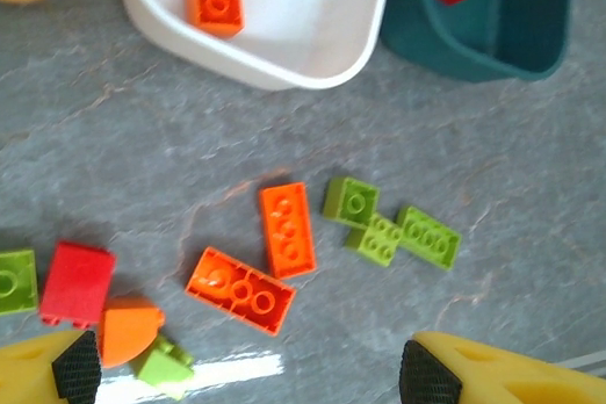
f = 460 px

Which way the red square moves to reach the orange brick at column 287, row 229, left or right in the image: right.
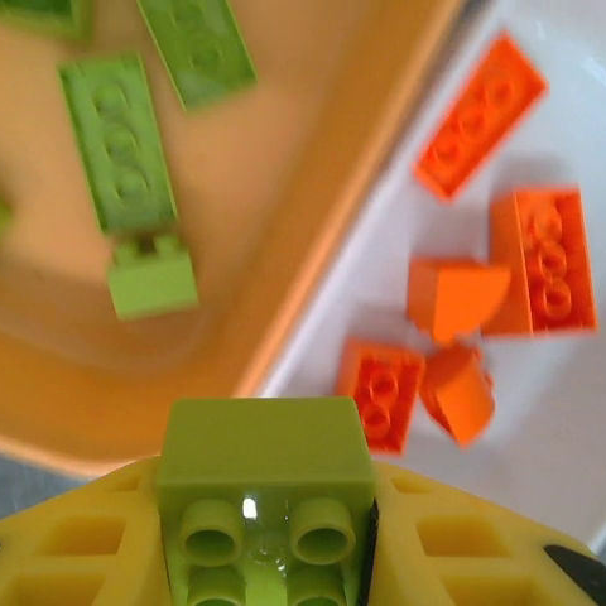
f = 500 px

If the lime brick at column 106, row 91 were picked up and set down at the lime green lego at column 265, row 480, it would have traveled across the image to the right.
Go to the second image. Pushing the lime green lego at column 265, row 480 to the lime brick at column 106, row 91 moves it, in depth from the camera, farther
